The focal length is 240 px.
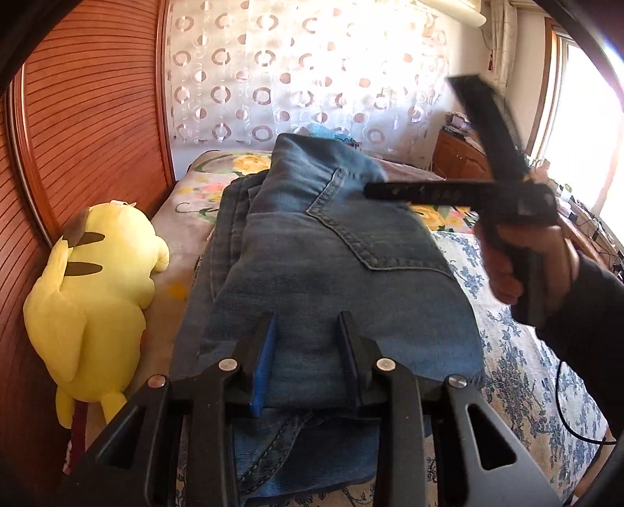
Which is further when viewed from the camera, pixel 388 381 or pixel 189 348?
pixel 189 348

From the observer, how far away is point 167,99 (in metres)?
1.354

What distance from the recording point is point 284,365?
9.5cm

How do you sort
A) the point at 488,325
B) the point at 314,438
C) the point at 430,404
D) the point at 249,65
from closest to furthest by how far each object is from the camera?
the point at 430,404 < the point at 314,438 < the point at 488,325 < the point at 249,65

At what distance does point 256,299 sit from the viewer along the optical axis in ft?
0.379

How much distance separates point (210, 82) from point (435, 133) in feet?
6.401

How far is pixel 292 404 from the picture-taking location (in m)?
0.081

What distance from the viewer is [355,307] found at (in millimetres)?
115

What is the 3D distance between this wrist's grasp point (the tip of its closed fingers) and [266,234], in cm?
5.8

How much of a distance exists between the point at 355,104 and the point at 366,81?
225 millimetres

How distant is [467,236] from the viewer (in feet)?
1.071

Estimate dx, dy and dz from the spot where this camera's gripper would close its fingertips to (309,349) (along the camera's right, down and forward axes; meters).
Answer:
(0.002, 0.003, -0.031)

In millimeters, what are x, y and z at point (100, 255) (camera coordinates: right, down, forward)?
(-362, -12, 309)

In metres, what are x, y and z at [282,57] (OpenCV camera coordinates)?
(-0.168, -1.494, 1.286)

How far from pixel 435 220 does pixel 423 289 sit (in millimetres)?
978

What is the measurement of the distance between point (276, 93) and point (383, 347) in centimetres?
192.6

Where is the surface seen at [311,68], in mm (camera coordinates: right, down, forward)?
(43, -1438, 1373)

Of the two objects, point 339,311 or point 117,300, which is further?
point 117,300

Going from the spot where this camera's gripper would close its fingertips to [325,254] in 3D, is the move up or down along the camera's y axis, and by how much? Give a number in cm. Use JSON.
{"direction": "up", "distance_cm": 3.9}

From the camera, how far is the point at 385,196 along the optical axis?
197 mm

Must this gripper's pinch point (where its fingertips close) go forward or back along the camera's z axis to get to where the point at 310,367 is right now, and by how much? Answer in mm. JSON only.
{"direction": "back", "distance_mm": 37}

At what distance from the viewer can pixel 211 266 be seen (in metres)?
0.164

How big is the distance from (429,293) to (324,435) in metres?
0.096

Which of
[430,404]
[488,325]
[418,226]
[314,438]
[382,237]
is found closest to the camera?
[430,404]

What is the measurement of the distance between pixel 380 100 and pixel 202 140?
1.489 m

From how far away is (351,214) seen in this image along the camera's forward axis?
0.173 metres

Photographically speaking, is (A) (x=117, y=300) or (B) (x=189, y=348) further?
(A) (x=117, y=300)
